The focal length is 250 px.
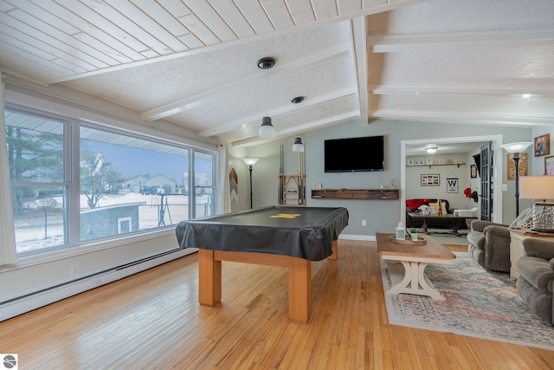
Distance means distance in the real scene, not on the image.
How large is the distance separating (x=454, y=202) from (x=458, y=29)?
23.9 feet

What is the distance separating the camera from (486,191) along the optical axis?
5.29 metres

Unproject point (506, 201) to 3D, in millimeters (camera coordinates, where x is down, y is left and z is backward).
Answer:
(299, -4174, -4551)

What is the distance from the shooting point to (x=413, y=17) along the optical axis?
215 centimetres

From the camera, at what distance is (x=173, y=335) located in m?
1.94

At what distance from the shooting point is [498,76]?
114 inches

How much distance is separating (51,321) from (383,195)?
207 inches

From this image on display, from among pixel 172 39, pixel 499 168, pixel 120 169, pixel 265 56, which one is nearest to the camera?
pixel 172 39

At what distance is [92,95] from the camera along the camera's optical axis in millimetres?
2930

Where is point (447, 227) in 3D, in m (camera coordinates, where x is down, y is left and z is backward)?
(1.12, -4.48, -6.61)

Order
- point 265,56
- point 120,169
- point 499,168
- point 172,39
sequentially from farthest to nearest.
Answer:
point 499,168 → point 120,169 → point 265,56 → point 172,39

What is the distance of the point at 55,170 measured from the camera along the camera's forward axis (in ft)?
8.87

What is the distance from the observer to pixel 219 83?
10.00 ft

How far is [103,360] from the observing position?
5.47 ft

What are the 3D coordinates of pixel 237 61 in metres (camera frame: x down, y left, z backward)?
(-1.30, 0.42, -2.64)

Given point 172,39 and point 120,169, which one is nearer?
point 172,39

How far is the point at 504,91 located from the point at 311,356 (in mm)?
3745

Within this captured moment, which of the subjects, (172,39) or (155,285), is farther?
(155,285)

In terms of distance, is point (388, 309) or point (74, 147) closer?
point (388, 309)

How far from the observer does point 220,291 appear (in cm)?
254

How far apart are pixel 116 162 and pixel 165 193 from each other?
0.98m

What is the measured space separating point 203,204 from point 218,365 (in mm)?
3805

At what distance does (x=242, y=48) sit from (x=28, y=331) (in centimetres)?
304
